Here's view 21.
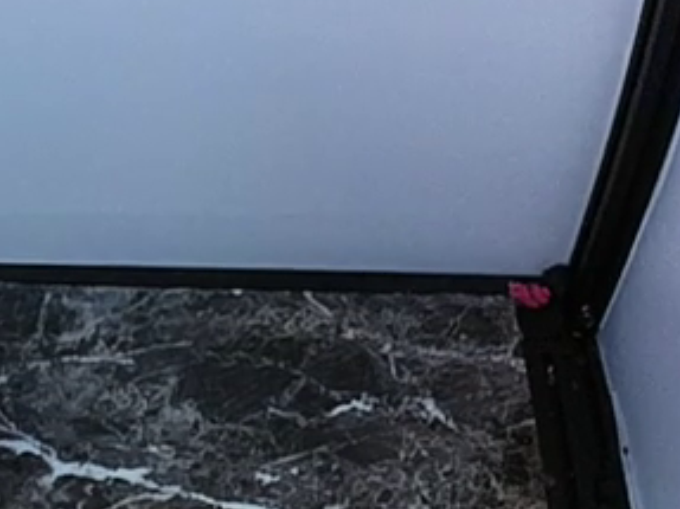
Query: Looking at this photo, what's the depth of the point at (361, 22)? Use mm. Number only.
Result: 450
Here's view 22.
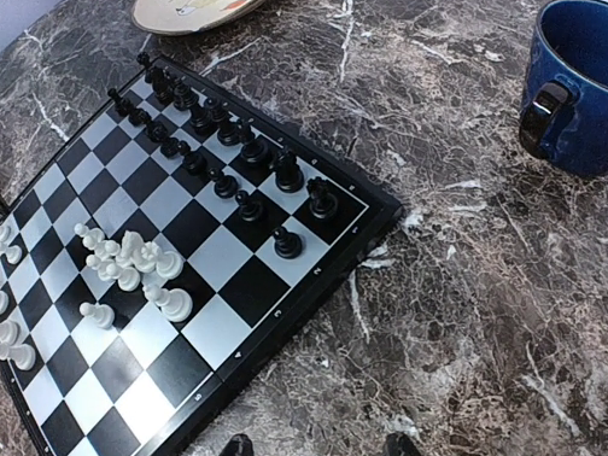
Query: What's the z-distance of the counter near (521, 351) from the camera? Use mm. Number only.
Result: 197
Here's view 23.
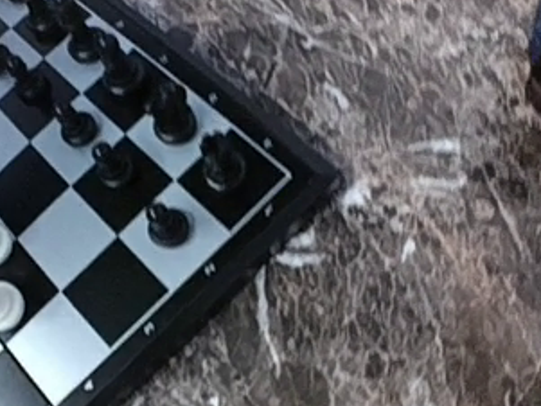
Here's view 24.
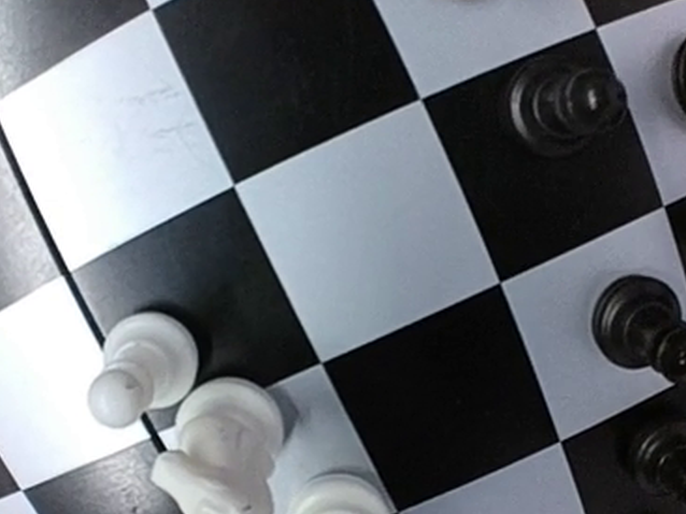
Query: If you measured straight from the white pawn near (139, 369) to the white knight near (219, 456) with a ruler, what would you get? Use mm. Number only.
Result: 17
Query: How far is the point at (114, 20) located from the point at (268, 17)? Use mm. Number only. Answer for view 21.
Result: 88
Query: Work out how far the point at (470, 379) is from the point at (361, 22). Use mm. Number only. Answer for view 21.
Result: 224
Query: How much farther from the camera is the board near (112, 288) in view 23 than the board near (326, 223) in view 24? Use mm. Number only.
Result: 130
